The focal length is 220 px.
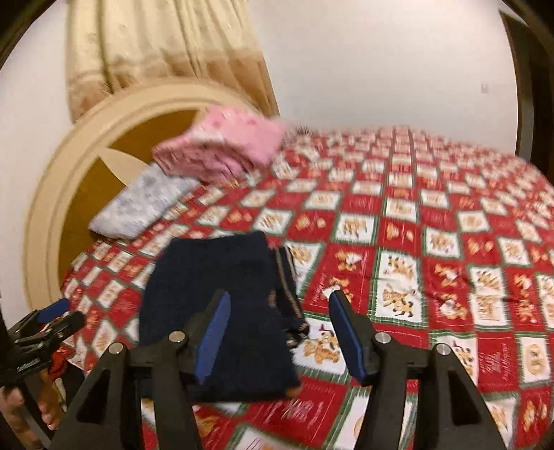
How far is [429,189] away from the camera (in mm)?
490

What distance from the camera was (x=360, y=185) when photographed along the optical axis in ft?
1.844

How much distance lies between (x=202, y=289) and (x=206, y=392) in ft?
0.468

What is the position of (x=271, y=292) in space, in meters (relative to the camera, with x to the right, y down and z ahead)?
(-0.007, 0.083, 0.260)

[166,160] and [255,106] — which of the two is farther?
[255,106]

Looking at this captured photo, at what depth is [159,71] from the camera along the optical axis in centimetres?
81.2

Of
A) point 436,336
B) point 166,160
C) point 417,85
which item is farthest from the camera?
point 417,85

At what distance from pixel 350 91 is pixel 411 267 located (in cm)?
172.3

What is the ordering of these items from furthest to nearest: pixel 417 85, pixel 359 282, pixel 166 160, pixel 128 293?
pixel 417 85 → pixel 166 160 → pixel 128 293 → pixel 359 282

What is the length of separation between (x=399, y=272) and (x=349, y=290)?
0.093m

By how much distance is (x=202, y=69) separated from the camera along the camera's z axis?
1020 millimetres

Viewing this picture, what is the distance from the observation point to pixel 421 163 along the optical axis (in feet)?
2.084

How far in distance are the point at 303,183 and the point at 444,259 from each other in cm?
44.5

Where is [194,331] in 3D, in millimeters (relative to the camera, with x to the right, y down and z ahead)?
(-35, 45, 81)

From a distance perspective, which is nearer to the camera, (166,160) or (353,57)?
(166,160)

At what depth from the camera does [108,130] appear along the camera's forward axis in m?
0.654

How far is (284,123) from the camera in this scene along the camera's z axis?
119.6 centimetres

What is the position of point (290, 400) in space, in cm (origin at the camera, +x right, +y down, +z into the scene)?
(1.5, 19.4, 18.5)

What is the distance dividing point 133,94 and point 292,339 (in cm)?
110.9

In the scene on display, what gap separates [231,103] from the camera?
1238mm

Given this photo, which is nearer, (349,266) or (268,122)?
(349,266)

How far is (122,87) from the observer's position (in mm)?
662

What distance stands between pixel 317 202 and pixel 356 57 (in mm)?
1648
